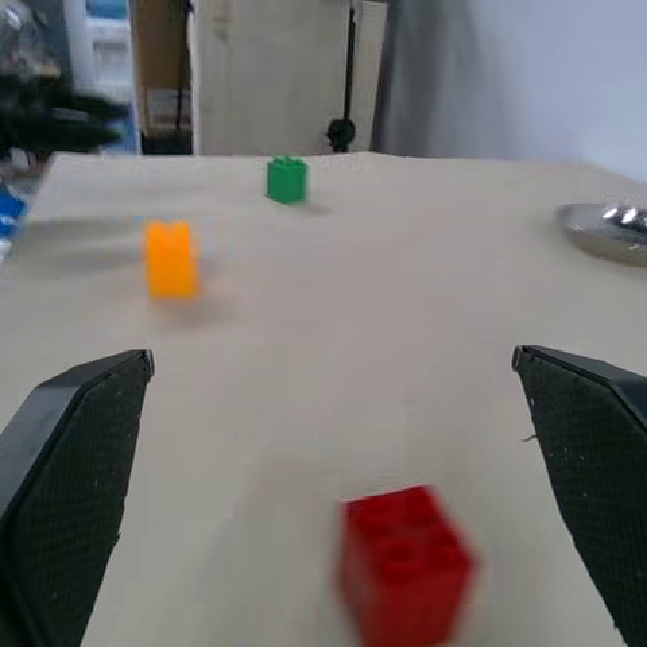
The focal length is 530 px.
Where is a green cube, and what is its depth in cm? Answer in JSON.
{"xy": [287, 171], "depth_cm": 55.8}
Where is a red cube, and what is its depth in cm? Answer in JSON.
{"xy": [407, 566], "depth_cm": 15.0}
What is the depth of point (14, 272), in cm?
37.9
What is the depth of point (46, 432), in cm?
6.6
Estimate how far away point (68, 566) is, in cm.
6.6
